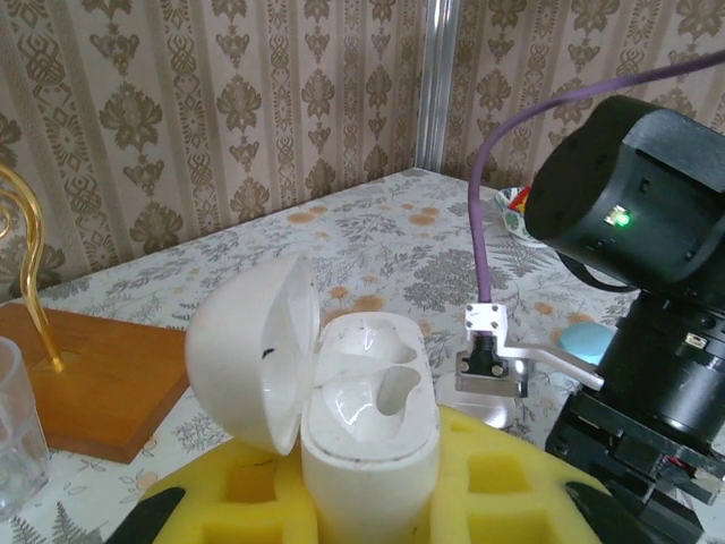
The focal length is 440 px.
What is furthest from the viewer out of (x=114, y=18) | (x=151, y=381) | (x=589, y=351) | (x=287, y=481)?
(x=114, y=18)

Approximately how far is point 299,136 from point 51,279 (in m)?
0.381

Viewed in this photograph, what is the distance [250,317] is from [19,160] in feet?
1.659

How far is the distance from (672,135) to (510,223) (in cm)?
42.3

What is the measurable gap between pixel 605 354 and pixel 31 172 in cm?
52.9

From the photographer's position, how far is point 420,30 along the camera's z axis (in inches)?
31.39

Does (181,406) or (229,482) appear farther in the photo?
(181,406)

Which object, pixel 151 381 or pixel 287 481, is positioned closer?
pixel 287 481

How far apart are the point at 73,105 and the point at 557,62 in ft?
2.251

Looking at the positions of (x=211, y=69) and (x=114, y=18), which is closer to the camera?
(x=114, y=18)

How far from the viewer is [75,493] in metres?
0.274

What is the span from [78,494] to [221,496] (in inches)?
11.26

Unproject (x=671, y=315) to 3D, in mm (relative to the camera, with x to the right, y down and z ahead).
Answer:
(139, 20, 200)

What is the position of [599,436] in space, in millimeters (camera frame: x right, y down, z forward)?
(104, 73, 195)

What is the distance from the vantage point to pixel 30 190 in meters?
0.306

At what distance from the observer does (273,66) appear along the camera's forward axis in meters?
0.603

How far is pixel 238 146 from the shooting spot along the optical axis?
606 millimetres

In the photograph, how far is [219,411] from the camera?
62mm

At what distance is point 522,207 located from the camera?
1.994ft

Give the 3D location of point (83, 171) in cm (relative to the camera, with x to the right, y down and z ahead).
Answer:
(-30.8, -11.0, 47.5)

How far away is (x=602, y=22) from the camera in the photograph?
25.58 inches

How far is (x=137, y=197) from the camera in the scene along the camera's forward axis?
20.78 inches

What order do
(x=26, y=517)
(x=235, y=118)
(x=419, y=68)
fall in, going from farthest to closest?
(x=419, y=68)
(x=235, y=118)
(x=26, y=517)
